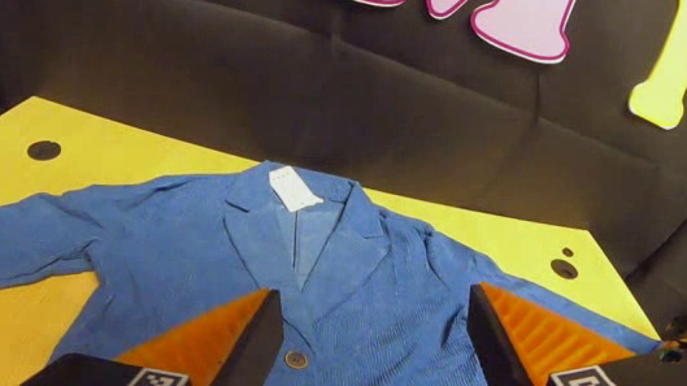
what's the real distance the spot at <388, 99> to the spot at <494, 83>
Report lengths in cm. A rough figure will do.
About 15 centimeters.
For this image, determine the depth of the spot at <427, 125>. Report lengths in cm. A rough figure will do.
About 60 centimeters.
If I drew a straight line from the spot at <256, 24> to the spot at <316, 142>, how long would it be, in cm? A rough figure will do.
About 23 centimeters.
